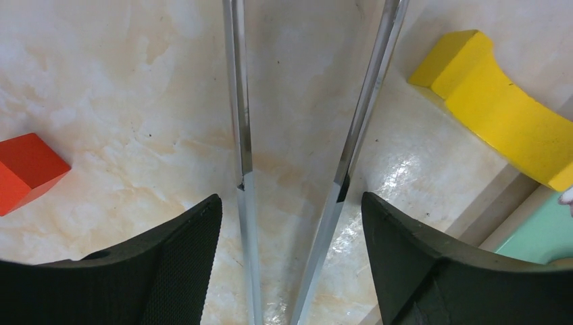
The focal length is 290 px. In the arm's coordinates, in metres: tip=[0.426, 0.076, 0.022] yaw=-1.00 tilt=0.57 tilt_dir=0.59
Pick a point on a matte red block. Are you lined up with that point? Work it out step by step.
Matte red block: pixel (23, 170)
Where the gripper would land: (291, 197)
Offset right in the picture ≈ -0.121 m
Offset up in the picture ≈ 0.021 m
Picture right, in the arm's axes = (cos(yaw), sin(yaw)) = (cos(-1.00), sin(-1.00)) = (0.540, -0.841)
Picture up, in the arm's axes = (-sin(yaw), cos(yaw)) = (0.841, 0.540)
Move = offset right * picture right + offset up * picture up = -0.121 * (0.540, -0.841) + 0.021 * (0.841, 0.540) = (-0.048, 0.113) m
New position = tip + move = (0.426, 0.076) + (-0.048, 0.113) = (0.378, 0.189) m
Length of the move = sqrt((-0.048)^2 + 0.113^2) = 0.123 m
Lined up (within 0.02 m)? 0.123 >= 0.02, so no
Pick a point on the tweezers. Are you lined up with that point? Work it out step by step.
Tweezers: pixel (238, 122)
Where the gripper would land: (291, 197)
Offset right in the picture ≈ -0.025 m
Offset up in the picture ≈ 0.040 m
Picture right, in the arm's axes = (cos(yaw), sin(yaw)) = (cos(-1.00), sin(-1.00)) = (0.540, -0.841)
Picture up, in the arm's axes = (-sin(yaw), cos(yaw)) = (0.841, 0.540)
Move = offset right * picture right + offset up * picture up = -0.025 * (0.540, -0.841) + 0.040 * (0.841, 0.540) = (0.020, 0.043) m
New position = tip + move = (0.426, 0.076) + (0.020, 0.043) = (0.446, 0.119) m
Length of the move = sqrt(0.020^2 + 0.043^2) = 0.047 m
Lined up (within 0.02 m)? 0.047 >= 0.02, so no
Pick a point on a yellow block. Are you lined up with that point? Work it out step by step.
Yellow block: pixel (501, 112)
Where the gripper would land: (291, 197)
Offset right in the picture ≈ 0.089 m
Offset up in the picture ≈ 0.046 m
Picture right, in the arm's axes = (cos(yaw), sin(yaw)) = (cos(-1.00), sin(-1.00)) = (0.540, -0.841)
Picture up, in the arm's axes = (-sin(yaw), cos(yaw)) = (0.841, 0.540)
Move = offset right * picture right + offset up * picture up = 0.089 * (0.540, -0.841) + 0.046 * (0.841, 0.540) = (0.087, -0.050) m
New position = tip + move = (0.426, 0.076) + (0.087, -0.050) = (0.513, 0.026) m
Length of the move = sqrt(0.087^2 + (-0.050)^2) = 0.100 m
Lined up (within 0.02 m)? 0.100 >= 0.02, so no
